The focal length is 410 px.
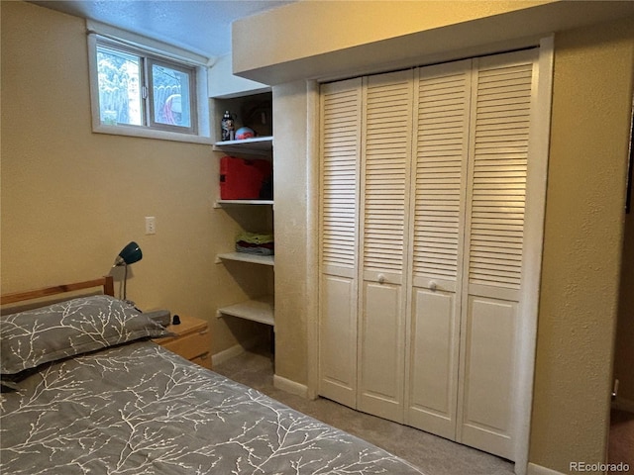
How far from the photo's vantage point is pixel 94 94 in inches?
95.1

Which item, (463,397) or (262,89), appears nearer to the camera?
(463,397)

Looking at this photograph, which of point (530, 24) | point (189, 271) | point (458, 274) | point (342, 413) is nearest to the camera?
point (530, 24)

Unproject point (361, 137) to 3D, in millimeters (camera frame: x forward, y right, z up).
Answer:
(2385, 255, 581)

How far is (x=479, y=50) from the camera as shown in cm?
198

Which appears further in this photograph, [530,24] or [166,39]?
[166,39]

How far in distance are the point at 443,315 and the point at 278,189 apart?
1.28 metres

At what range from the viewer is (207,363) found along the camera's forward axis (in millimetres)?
2645

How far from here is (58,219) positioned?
2303mm

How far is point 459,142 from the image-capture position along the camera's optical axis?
210 cm

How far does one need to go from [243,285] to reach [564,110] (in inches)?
101

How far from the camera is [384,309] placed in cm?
240

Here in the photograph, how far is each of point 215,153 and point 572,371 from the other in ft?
8.64

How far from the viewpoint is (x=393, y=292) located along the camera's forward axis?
2.36 metres

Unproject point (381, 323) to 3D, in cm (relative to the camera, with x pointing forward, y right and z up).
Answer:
(241, 38, -50)

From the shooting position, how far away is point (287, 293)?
274cm

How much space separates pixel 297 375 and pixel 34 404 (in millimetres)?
1573

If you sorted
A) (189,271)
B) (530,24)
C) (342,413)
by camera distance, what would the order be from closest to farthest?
(530,24)
(342,413)
(189,271)

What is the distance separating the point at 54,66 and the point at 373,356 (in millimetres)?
2419

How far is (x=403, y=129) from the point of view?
2254 mm

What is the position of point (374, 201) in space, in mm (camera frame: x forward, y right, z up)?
(2375, 333, 208)

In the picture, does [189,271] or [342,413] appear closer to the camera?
[342,413]

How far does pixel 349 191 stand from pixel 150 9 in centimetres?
147
